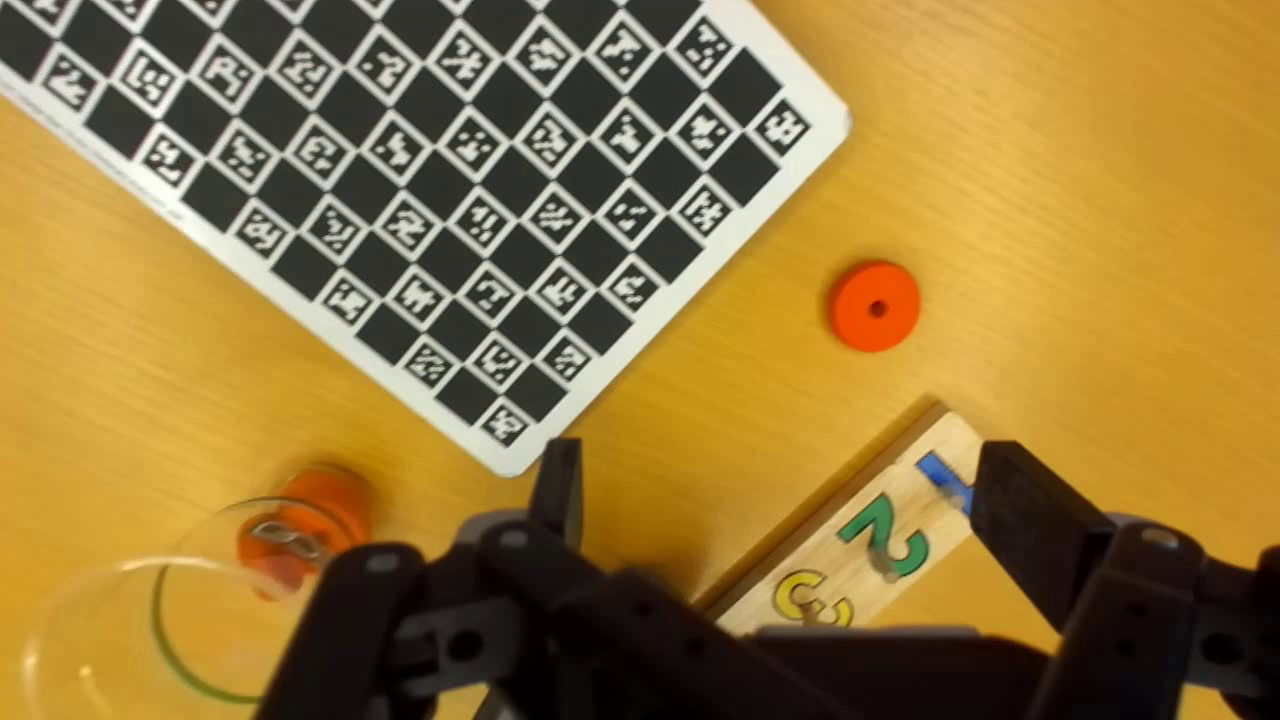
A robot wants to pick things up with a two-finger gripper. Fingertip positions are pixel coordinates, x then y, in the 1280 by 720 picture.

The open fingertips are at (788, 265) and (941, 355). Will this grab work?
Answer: Yes

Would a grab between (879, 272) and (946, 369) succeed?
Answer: No

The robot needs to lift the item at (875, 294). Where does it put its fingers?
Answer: [[826, 362], [914, 244]]

